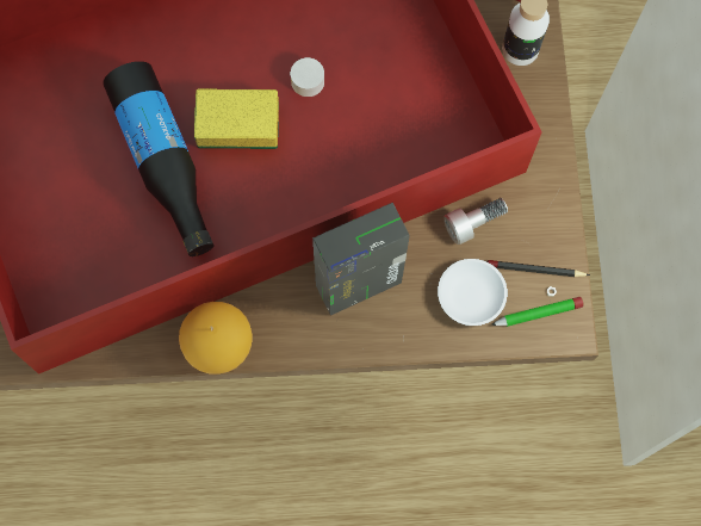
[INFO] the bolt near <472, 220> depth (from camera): 4.6 feet
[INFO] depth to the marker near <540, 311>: 4.5 feet
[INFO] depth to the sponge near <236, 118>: 4.7 feet
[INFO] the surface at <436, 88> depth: 4.8 feet
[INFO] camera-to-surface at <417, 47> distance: 4.9 feet
